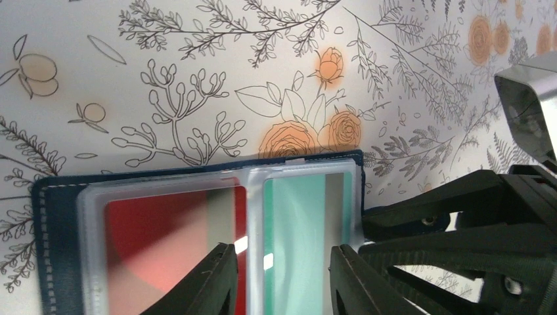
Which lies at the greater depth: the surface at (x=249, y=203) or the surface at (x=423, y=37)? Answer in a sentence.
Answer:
Of the surface at (x=249, y=203) and the surface at (x=423, y=37), the one with the larger depth is the surface at (x=423, y=37).
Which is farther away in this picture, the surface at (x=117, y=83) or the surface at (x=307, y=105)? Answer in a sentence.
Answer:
Comparing how far the surface at (x=117, y=83) and the surface at (x=307, y=105) are from the camera, the farther is the surface at (x=307, y=105).
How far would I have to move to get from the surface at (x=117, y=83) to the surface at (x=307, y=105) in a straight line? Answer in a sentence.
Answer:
In the real scene, the surface at (x=117, y=83) and the surface at (x=307, y=105) are separated by 8.9cm, point to point.
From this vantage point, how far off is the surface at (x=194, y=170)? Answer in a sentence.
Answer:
The z-distance from the camera to the surface at (x=194, y=170) is 12.4cm.
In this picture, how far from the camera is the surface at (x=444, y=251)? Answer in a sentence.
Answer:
The image puts the surface at (x=444, y=251) at a depth of 12.4cm.
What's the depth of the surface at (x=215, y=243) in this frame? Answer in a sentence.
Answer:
Relative to the camera, the surface at (x=215, y=243) sits at a depth of 13.2cm.
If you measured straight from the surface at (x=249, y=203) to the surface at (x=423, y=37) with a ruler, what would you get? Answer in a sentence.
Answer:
The surface at (x=249, y=203) and the surface at (x=423, y=37) sit about 17.0cm from each other.
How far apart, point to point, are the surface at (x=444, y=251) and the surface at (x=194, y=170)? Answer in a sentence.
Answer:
Going straight from the surface at (x=444, y=251) to the surface at (x=194, y=170) covers 11.6cm.
